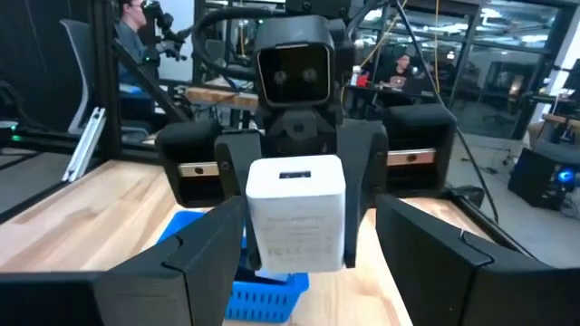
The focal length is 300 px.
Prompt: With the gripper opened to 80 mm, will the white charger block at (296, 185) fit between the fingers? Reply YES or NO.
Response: YES.

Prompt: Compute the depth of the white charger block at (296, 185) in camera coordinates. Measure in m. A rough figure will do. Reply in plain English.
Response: Seen from the camera, the white charger block at (296, 185) lies at a depth of 0.11 m.

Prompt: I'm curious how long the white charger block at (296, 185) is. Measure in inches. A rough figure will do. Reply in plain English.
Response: Tip to tip, the white charger block at (296, 185) measures about 2 in.

